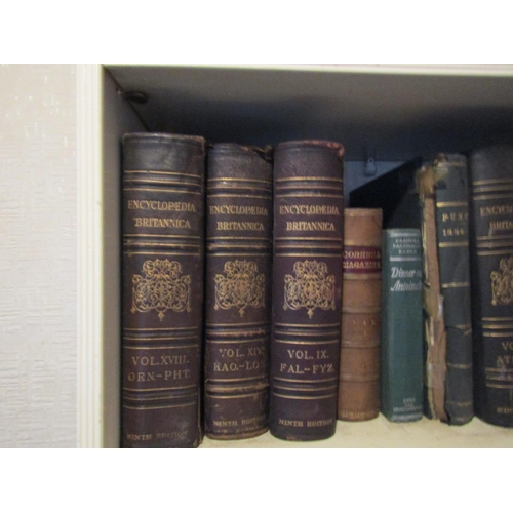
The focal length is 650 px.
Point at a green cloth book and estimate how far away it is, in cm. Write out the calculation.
Pixel: (402, 326)
Endpoints: (400, 421), (402, 230)
Size in pixels = √((402 − 400)² + (421 − 230)²) = 191 px
Real size ≈ 19.5 cm
Distance = focal length × real size / size in pixels = 650 × 19.5 / 191 = 66.4 cm
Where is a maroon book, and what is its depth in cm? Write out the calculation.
Pixel: (307, 288)
Endpoints: (303, 438), (309, 141)
Size in pixels = √((309 − 303)² + (438 − 141)²) = 297 px
Real size ≈ 28.7 cm
Distance = focal length × real size / size in pixels = 650 × 28.7 / 297 = 62.8 cm
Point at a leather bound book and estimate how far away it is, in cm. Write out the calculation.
Pixel: (161, 287)
Endpoints: (161, 444), (164, 133)
Size in pixels = √((164 − 161)² + (444 − 133)²) = 311 px
Real size ≈ 28.5 cm
Distance = focal length × real size / size in pixels = 650 × 28.5 / 311 = 59.6 cm
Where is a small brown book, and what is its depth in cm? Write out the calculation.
Pixel: (360, 315)
Endpoints: (358, 420), (362, 208)
Size in pixels = √((362 − 358)² + (420 − 208)²) = 212 px
Real size ≈ 21.5 cm
Distance = focal length × real size / size in pixels = 650 × 21.5 / 212 = 65.9 cm
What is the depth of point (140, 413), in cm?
59.4
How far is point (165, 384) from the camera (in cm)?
60.0
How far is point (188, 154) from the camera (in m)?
0.605
